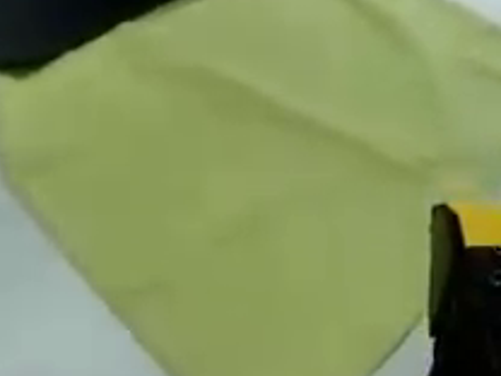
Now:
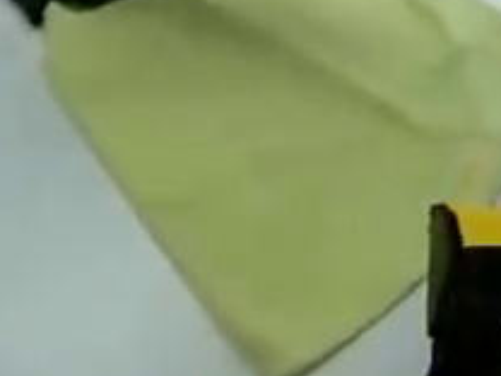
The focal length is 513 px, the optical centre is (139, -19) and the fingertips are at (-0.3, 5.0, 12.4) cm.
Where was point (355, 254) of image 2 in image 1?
[336, 313]
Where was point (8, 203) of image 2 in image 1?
out of view
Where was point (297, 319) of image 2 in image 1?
out of view
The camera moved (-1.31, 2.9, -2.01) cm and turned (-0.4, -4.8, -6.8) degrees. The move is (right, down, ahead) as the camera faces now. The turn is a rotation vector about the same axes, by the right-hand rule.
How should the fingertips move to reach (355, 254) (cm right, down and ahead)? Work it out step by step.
Same point in image 1: (336, 313)
Lens distortion: too large to triangulate
Depth by eye ~ 18.1 cm
Right of the camera ~ 9.1 cm
Down from the camera ~ 11.5 cm
From the fingertips = (right, down, depth) - fingertips = (9.1, 11.5, 18.1) - (-0.3, 5.0, 12.4) = (9.4, 6.5, 5.7) cm
Between the fingers? no
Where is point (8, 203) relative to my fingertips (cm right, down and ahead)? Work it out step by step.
Same point in image 1: out of view, so can't triangulate
Depth by eye ~ 19.5 cm
Right of the camera ~ -5.5 cm
Down from the camera ~ 9.3 cm
From the fingertips = (right, down, depth) - fingertips = (-5.5, 9.3, 19.5) - (-0.3, 5.0, 12.4) = (-5.2, 4.3, 7.1) cm
Between the fingers? no
